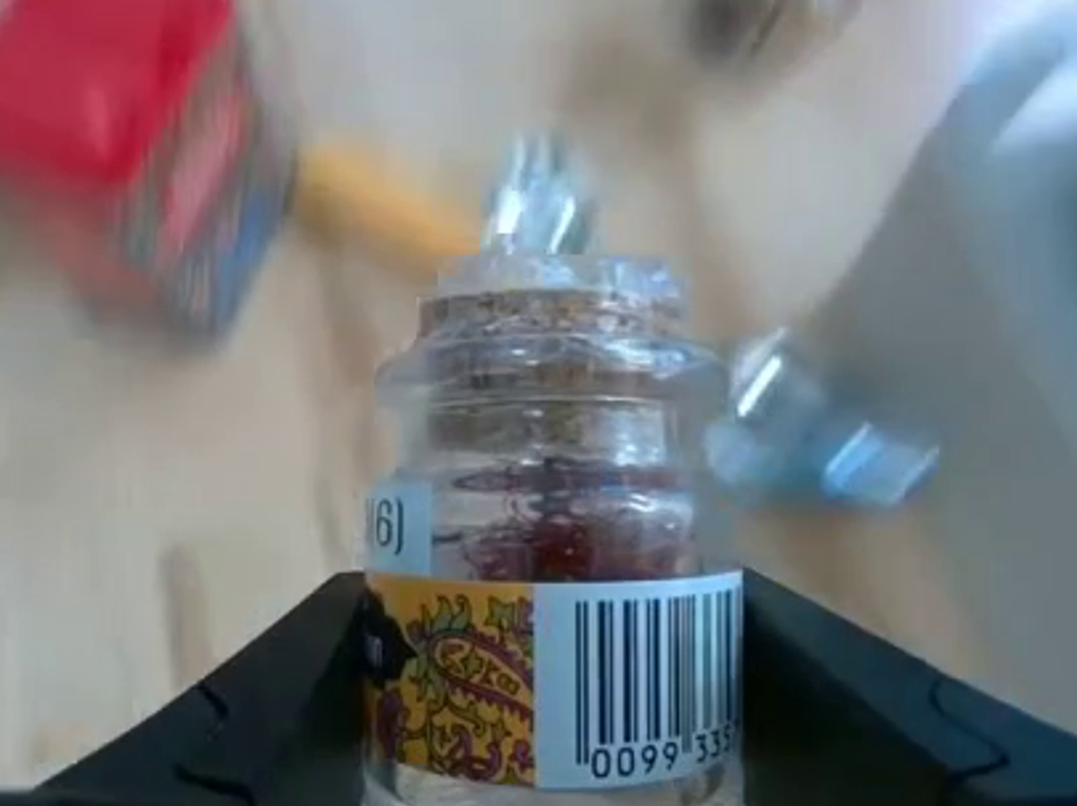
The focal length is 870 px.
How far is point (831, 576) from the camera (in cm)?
22.7
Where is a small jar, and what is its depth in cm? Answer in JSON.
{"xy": [553, 611], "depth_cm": 7.9}
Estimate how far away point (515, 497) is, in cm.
8.2
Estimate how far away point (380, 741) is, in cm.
8.7
